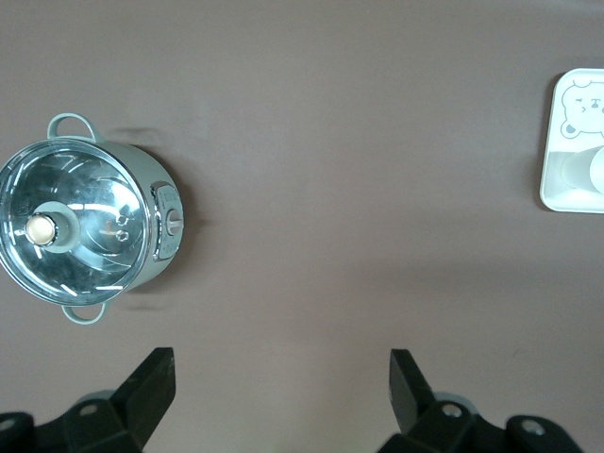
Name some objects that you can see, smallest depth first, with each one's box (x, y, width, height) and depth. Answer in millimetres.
white electric cooking pot: [0, 113, 183, 211]; 580 mm
white tray: [541, 69, 63, 144]; 583 mm

